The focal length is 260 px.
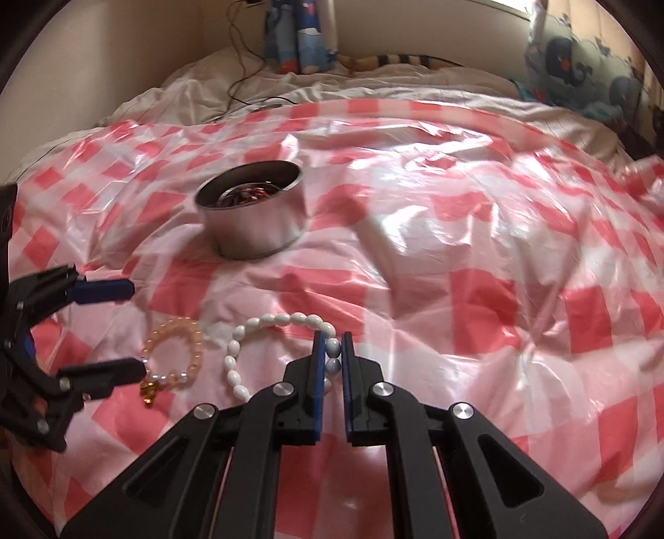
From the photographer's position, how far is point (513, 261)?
0.155m

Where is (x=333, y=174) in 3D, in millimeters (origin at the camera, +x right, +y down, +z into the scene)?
(0, -115, 265)

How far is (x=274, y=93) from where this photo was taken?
23.09 inches

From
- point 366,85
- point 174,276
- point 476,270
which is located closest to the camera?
point 476,270

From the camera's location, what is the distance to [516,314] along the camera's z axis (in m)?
0.141

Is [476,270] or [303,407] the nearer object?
[303,407]

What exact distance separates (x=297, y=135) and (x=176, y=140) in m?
0.333

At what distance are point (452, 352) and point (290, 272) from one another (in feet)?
0.375

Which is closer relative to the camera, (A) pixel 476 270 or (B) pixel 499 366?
(B) pixel 499 366

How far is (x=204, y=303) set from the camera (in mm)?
165

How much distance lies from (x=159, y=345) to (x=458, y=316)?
0.205m

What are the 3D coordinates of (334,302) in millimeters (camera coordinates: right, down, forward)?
(1, 15, 157)

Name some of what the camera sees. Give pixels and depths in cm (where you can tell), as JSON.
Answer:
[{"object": "round metal tin", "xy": [253, 216], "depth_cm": 17.9}, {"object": "gold charm", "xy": [194, 350], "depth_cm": 14.6}, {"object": "white oval-bead bracelet", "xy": [267, 319]}]

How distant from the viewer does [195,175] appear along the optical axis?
0.912 ft

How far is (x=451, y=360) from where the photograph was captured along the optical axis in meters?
0.124

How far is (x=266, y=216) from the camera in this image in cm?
18.4

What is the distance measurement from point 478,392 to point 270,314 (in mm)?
128

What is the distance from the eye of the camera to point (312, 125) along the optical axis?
13.69 inches
